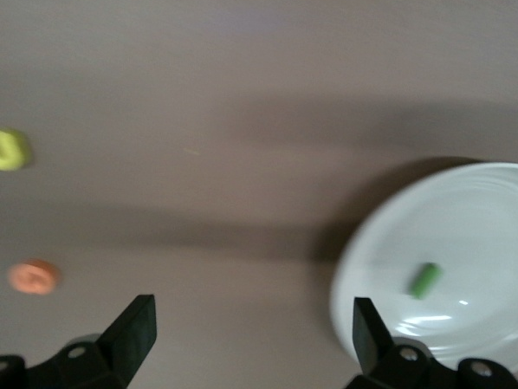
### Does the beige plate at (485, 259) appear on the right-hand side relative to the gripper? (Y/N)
Y

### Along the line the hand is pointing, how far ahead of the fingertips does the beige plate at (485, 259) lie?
9.6 centimetres

